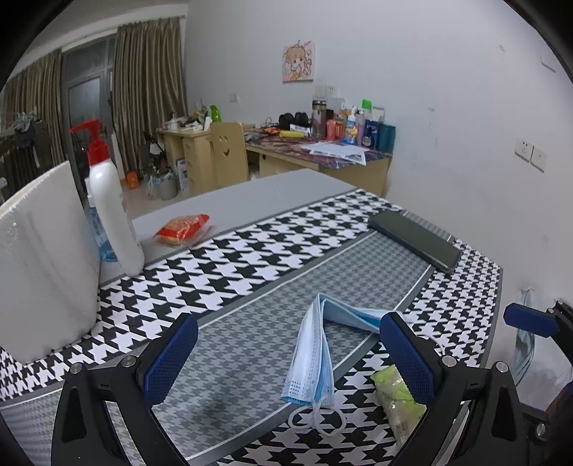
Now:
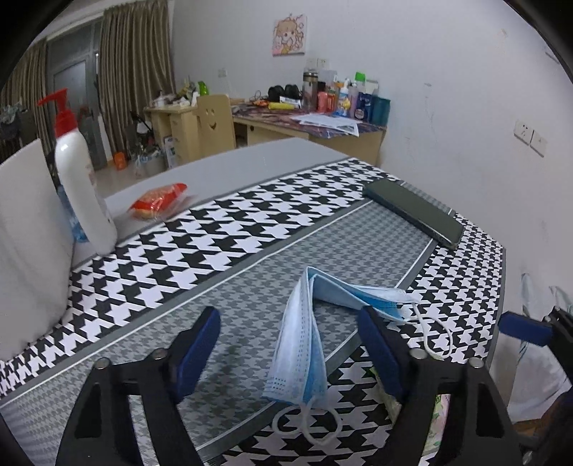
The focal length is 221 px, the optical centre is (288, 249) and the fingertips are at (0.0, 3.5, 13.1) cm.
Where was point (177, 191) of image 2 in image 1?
[201, 222]
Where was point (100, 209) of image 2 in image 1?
[131, 234]
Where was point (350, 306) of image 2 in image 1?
[355, 325]
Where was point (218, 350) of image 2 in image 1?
[242, 360]
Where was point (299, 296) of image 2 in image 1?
[312, 316]
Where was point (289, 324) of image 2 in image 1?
[304, 339]
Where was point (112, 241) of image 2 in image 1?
[141, 263]
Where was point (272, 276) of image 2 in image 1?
[289, 300]
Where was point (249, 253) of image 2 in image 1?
[268, 280]
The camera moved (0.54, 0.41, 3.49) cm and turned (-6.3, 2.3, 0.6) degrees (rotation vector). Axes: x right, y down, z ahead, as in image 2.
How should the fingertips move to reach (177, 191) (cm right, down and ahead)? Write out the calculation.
Match in image 1: (201, 222)
Lens distortion: too large to triangulate
Depth ≈ 25.0 cm
Right of the camera ≈ -14.2 cm
Down from the camera ≈ -7.4 cm
From the fingertips = (right, down, depth) - fingertips = (-14.2, -7.4, 25.0) - (0.0, 3.5, 13.1) = (-14.2, -10.9, 11.9) cm
If I closed now, would that point be between the fingertips? no
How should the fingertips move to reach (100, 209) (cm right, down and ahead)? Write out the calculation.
Match in image 1: (131, 234)
Lens distortion: too large to triangulate
Depth ≈ 17.2 cm
Right of the camera ≈ -20.3 cm
Down from the camera ≈ -4.4 cm
From the fingertips = (right, down, depth) - fingertips = (-20.3, -4.4, 17.2) - (0.0, 3.5, 13.1) = (-20.3, -7.9, 4.1) cm
If I closed now, would that point be between the fingertips? no
